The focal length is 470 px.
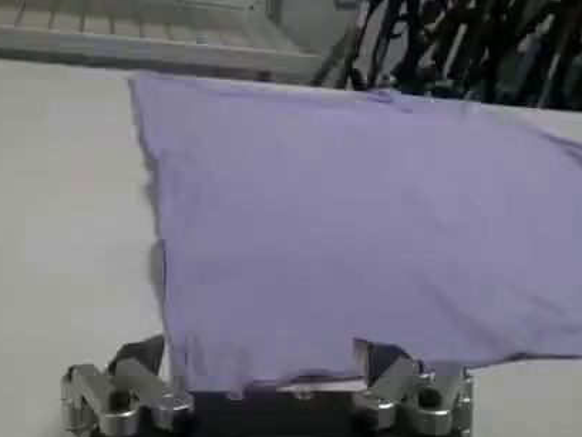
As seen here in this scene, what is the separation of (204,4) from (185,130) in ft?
3.02

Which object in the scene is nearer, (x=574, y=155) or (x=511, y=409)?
(x=511, y=409)

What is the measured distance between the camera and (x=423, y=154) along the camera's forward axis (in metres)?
0.53

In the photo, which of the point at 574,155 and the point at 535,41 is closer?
the point at 574,155

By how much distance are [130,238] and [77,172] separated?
92 mm

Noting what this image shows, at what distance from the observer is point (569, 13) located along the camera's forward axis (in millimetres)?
1373

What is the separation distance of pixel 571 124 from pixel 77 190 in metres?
0.74

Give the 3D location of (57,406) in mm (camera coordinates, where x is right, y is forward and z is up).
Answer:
(-103, 193, -83)

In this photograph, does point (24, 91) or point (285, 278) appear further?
point (24, 91)

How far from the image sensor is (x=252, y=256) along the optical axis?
0.31 m

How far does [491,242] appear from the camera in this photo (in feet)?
1.32

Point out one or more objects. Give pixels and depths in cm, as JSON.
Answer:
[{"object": "shirt", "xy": [387, 222], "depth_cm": 39.1}]

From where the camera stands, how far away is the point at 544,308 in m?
0.34

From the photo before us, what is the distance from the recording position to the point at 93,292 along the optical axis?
0.829ft

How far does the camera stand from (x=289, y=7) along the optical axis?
1.33 meters

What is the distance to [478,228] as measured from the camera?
419 millimetres

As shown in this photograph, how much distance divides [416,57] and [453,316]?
0.95 meters

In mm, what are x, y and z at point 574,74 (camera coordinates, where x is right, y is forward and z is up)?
(785, 1430, 401)
